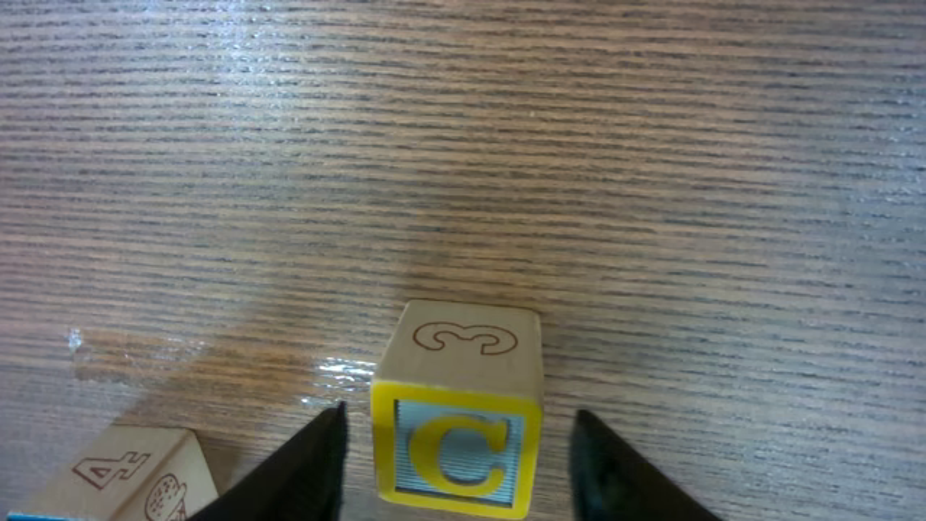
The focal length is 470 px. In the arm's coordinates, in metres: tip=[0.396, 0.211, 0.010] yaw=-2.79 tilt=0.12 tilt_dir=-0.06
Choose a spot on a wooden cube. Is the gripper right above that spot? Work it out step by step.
Wooden cube: at (457, 378)
Going straight down, the gripper lands at: (457, 431)
Gap right in the image ≈ 0.000 m
Gap up in the image ≈ 0.018 m
Image right, in the arm's axes = (cos(yaw), sin(yaw)) = (cos(-2.79), sin(-2.79)) = (-0.939, -0.344)
Image up, in the arm's axes = (-sin(yaw), cos(yaw)) = (0.344, -0.939)
Move = gap right × image right + gap up × image up = 0.000 × (-0.939, -0.344) + 0.018 × (0.344, -0.939) = (0.006, -0.017) m
Goal = tip + move = (0.396, 0.211) + (0.006, -0.017) = (0.402, 0.194) m
Distance to move = √(0.006² + (-0.017)²) = 0.018 m
Lined up (within 0.02 m)? 0.018 < 0.02, so yes
